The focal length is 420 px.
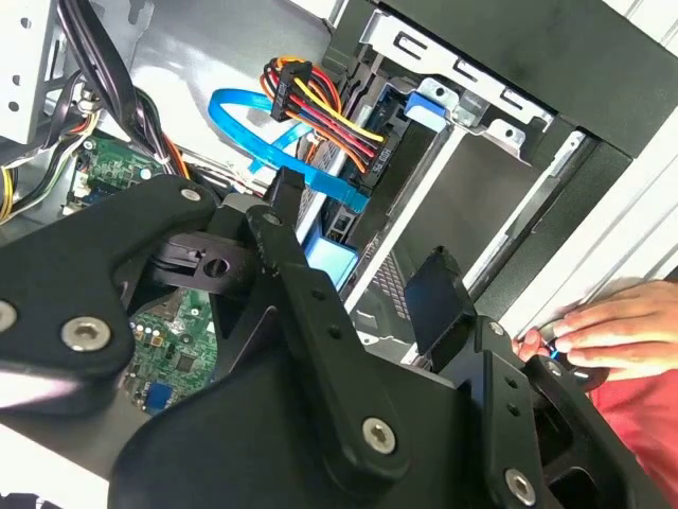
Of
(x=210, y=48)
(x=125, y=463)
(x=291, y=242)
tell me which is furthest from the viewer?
(x=210, y=48)

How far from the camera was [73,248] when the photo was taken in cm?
7.2

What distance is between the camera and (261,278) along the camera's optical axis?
0.096 m

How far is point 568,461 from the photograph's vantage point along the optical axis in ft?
0.301

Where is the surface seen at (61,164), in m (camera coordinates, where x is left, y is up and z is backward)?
(0.200, 0.064, -0.303)

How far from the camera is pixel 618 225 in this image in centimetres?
39.1

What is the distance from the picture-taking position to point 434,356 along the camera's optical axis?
0.397 ft

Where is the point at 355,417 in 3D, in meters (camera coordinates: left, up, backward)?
(-0.003, -0.025, -0.063)

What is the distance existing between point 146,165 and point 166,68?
71 mm

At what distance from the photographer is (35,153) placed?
23.8 cm

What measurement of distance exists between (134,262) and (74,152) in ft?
0.918

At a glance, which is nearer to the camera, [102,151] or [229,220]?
[229,220]

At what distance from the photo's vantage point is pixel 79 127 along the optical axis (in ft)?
0.907

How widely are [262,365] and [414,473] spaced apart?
31mm

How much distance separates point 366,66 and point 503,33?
91 mm

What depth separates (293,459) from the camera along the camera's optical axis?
0.061 metres

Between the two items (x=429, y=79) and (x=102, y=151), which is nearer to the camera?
(x=429, y=79)

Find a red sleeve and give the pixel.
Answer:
(636, 425)
